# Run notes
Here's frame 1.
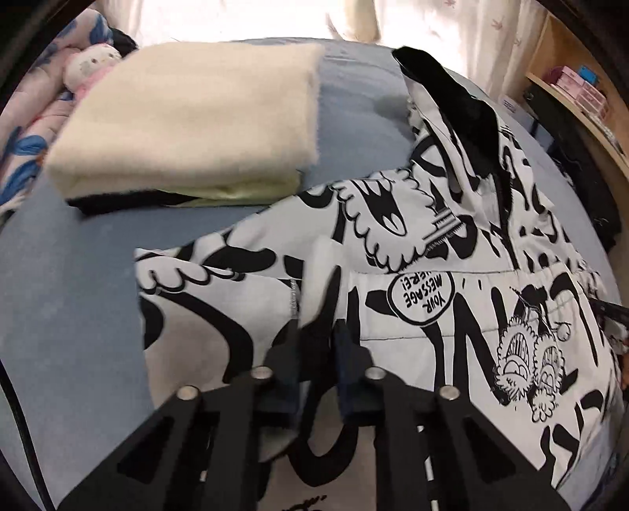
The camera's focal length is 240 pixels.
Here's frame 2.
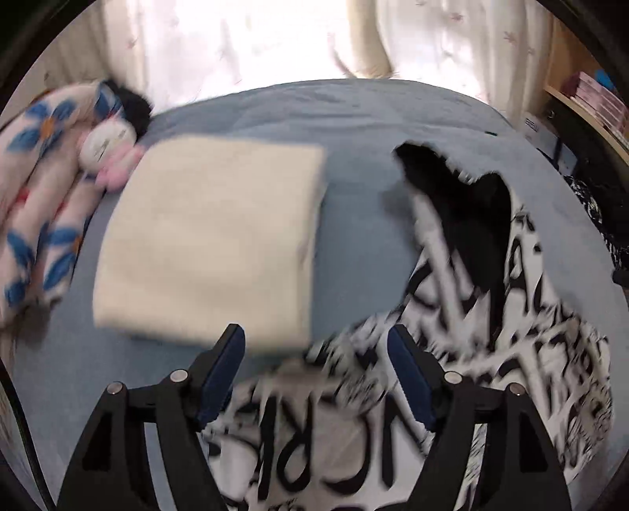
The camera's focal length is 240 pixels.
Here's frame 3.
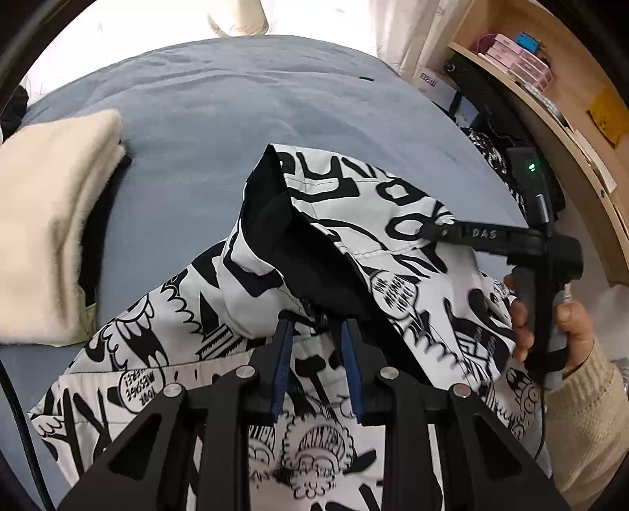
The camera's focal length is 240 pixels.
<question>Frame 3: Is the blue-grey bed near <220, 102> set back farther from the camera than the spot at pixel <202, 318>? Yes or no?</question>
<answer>yes</answer>
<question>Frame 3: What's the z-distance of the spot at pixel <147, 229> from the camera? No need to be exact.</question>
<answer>~217 millimetres</answer>
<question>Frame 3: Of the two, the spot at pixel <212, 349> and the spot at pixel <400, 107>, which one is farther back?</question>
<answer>the spot at pixel <400, 107></answer>
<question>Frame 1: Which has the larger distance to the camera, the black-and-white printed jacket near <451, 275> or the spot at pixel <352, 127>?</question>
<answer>the spot at pixel <352, 127></answer>
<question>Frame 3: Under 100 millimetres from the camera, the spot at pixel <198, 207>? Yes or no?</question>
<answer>no</answer>
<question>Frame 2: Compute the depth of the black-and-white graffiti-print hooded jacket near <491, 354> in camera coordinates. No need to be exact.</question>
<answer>~229 millimetres</answer>
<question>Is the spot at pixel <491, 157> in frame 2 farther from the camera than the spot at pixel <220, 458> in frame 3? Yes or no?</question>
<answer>yes</answer>
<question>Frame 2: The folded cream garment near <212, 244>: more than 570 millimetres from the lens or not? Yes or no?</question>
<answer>no</answer>
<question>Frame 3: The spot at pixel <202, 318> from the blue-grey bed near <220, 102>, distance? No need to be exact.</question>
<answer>~356 millimetres</answer>
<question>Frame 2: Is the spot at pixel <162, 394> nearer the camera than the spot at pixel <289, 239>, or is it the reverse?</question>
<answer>the spot at pixel <162, 394></answer>
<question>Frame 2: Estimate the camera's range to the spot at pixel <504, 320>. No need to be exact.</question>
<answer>~236 millimetres</answer>
